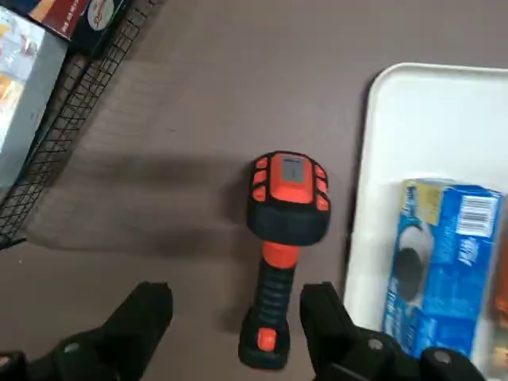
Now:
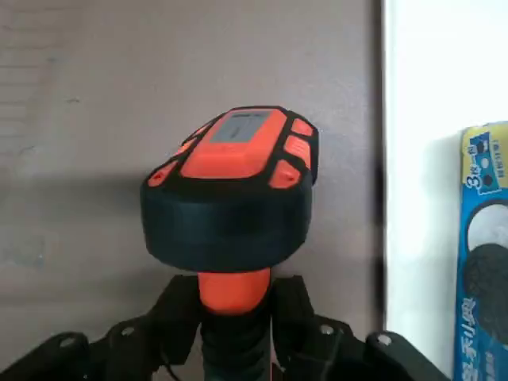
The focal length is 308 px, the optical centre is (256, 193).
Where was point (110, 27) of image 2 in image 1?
[202, 87]
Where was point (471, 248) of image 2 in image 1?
[400, 249]
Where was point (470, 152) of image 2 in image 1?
[406, 194]
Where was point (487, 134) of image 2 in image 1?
[415, 186]
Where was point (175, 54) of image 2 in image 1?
[240, 110]
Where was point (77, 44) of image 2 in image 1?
[179, 94]
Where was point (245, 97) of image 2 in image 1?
[280, 142]
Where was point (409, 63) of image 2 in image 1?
[379, 137]
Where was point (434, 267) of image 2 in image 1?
[378, 258]
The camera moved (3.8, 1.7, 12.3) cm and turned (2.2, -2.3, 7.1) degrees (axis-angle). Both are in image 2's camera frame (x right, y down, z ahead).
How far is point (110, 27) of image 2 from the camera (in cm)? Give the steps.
Match in image 1: (202, 87)
Lens distortion: small
Without the rotation = (202, 87) rotated by (-2.2, 2.3, -7.1) degrees = (204, 107)
Parallax in x = 204 − 110 = 94 px
Pixels from centre = 204 − 256 = -52 px
Depth = (focal length × move right − pixels from centre × move ahead) ÷ parallax = (308 × 3.8 − (-52) × 12.3) ÷ 94 = (1170.4 − (-639.6)) ÷ 94 = 1810 ÷ 94 = 19.3 cm
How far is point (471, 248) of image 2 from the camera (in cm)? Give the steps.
Match in image 1: (400, 249)
Lens distortion: small
Without the rotation = (400, 249) rotated by (-2.2, 2.3, -7.1) degrees = (423, 243)
Parallax in x = 423 − 471 = -48 px
Pixels from centre = 423 − 256 = 167 px
Depth = (focal length × move right − pixels from centre × move ahead) ÷ parallax = (308 × 3.8 − 167 × 12.3) ÷ (-48) = (1170.4 − 2054.1) ÷ (-48) = -883.7 ÷ (-48) = 18.4 cm
